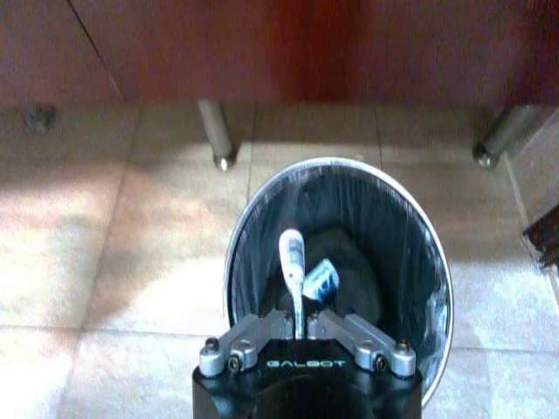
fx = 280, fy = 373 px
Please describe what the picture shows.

A black and grey robotic gripper holds a slender white and blue object over a round bin with a dark lining, which stands on a tiled floor beside reddish-brown furniture with metal legs.

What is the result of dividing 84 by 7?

12

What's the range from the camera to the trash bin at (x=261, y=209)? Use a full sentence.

From the lens, the trash bin at (x=261, y=209) is about 34.3 centimeters away.

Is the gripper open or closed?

Closed around an object

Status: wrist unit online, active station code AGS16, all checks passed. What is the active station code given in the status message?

The active station code is AGS16.

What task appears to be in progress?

The robot appears to be dropping a slender white and blue object into a round bin.

